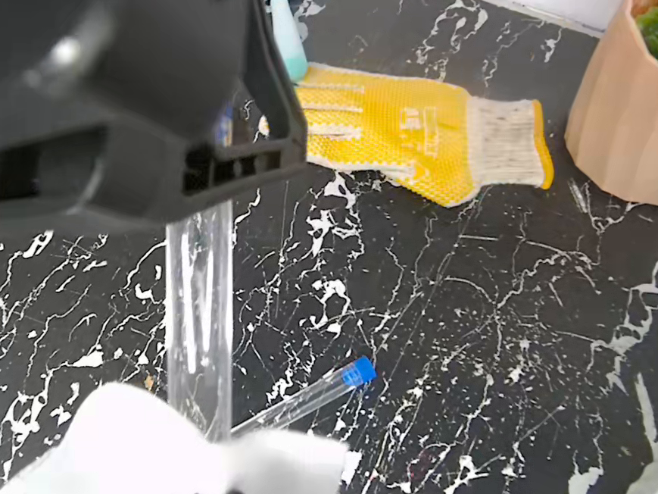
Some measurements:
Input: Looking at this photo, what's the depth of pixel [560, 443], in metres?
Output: 0.380 m
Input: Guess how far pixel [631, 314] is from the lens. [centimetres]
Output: 42.0 cm
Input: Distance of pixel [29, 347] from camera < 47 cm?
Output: yes
